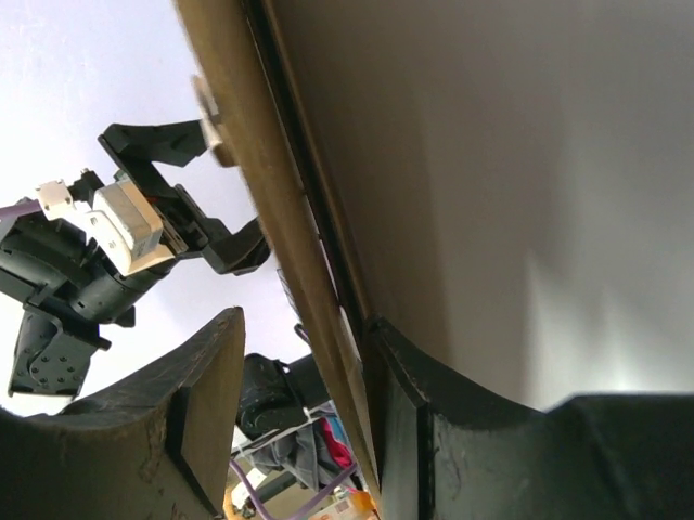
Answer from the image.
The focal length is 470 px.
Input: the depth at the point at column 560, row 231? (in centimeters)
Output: I'd estimate 14.7 cm.
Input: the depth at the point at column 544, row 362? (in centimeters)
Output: I'd estimate 18.2 cm.
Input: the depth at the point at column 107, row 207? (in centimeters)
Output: I'd estimate 27.6 cm.
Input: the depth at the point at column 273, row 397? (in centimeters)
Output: I'd estimate 53.0 cm.
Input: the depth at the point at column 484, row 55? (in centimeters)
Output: I'd estimate 14.5 cm.
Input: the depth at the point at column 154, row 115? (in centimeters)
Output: I'd estimate 71.9 cm.
